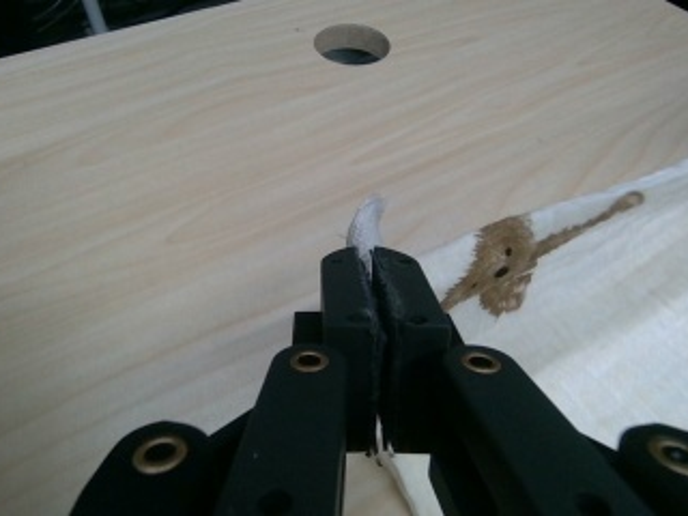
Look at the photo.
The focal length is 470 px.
Input: Depth check: which is nearer the camera, the surface at (x=628, y=448) or the surface at (x=312, y=299)?
Output: surface at (x=628, y=448)
Input: Work out how far the surface at (x=78, y=123) is from the camera's viewpoint. Answer in metres. A rough figure will do.
Output: 0.24
Input: in the picture how much farther away the surface at (x=9, y=461) is than the surface at (x=291, y=362)
Answer in metres. A rough figure will do.
Output: 0.08
Input: Could you check which is nearer to the camera, the surface at (x=353, y=203) or the surface at (x=433, y=435)?
Output: surface at (x=433, y=435)
Input: The surface at (x=78, y=123) and the surface at (x=628, y=448): distance in metres? A rough figure will do.
Output: 0.27
